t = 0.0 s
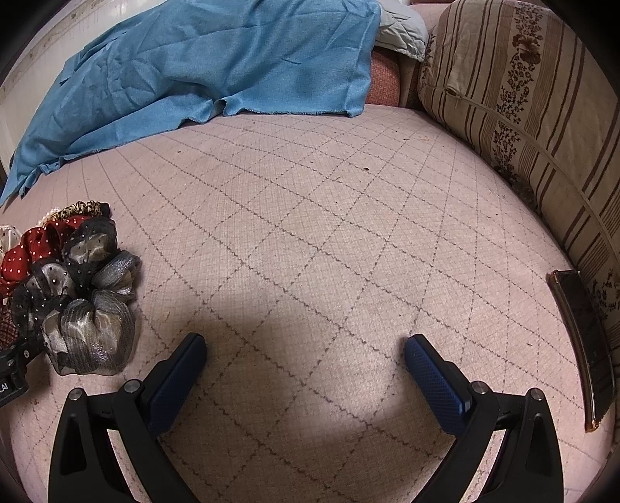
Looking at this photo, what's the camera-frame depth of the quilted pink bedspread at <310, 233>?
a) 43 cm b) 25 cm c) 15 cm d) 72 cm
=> c)
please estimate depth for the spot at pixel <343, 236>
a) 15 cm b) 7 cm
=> a)
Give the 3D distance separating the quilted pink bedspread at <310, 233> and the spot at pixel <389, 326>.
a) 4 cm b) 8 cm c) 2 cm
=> b)
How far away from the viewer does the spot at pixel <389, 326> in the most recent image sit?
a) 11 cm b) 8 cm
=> a)
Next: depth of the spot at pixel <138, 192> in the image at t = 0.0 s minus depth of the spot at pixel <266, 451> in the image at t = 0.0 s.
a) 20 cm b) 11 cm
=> b)
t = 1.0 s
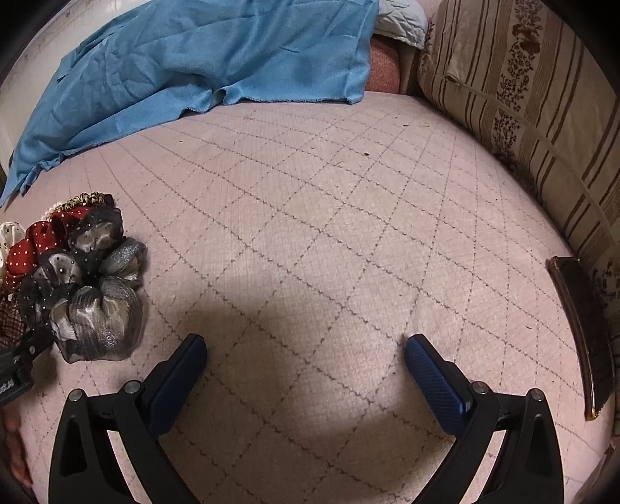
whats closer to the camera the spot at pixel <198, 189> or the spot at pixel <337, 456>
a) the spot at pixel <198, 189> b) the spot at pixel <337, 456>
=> b)
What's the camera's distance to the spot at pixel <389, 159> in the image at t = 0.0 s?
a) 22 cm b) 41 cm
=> a)
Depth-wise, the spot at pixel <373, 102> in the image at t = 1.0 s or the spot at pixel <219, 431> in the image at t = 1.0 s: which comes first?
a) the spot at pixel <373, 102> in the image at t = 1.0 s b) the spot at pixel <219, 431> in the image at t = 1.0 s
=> b)
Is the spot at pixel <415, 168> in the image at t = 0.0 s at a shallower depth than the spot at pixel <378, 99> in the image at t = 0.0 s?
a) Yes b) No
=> a)
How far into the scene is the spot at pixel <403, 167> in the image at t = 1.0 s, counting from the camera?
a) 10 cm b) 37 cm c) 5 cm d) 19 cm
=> d)
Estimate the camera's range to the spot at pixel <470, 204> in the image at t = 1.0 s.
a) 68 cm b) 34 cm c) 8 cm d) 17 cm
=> d)
